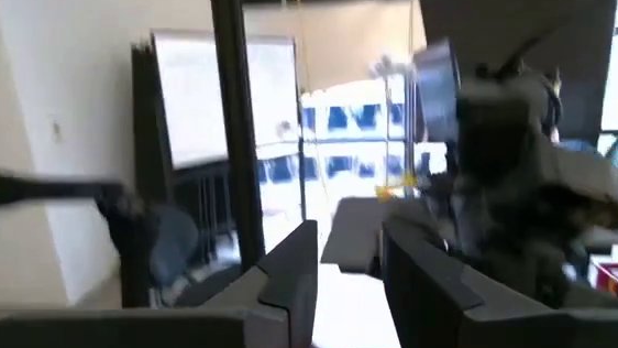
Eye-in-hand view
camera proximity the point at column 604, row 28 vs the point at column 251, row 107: the point at column 251, row 107
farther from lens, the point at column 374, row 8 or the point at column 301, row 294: the point at column 374, row 8
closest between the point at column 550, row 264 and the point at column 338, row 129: the point at column 550, row 264
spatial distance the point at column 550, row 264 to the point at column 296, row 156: 10.6 feet
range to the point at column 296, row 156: 11.2 feet
